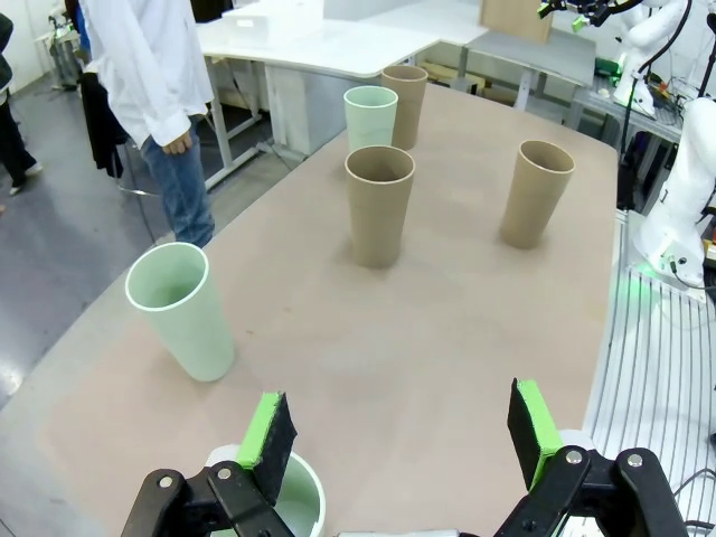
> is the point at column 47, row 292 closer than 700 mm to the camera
Nope
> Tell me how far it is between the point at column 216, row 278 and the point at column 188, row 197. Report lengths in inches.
33.2 in
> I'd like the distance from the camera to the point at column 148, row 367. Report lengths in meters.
0.466 m
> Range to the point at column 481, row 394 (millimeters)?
453 mm
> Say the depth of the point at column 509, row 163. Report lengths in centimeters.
78.3 cm
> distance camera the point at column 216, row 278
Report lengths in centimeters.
56.8 cm
